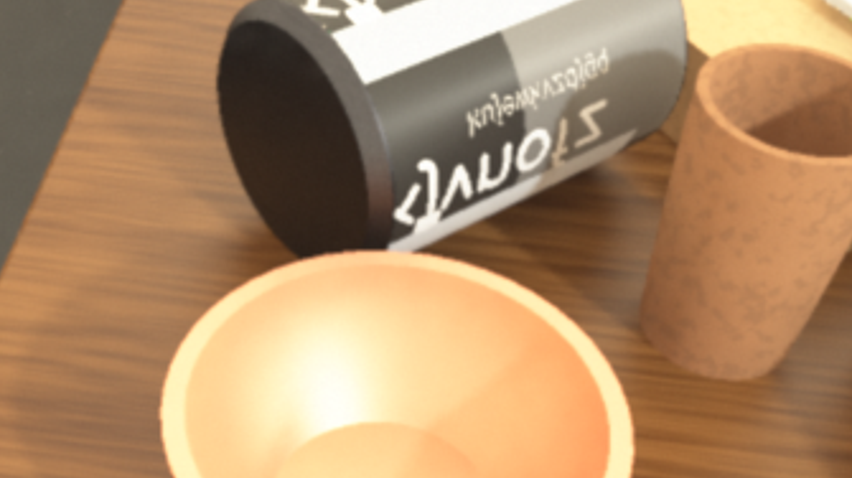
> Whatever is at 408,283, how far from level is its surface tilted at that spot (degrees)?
approximately 78°
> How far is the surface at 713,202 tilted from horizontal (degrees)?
approximately 88°
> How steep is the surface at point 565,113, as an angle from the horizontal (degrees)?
approximately 76°
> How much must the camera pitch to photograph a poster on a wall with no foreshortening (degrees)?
approximately 41°
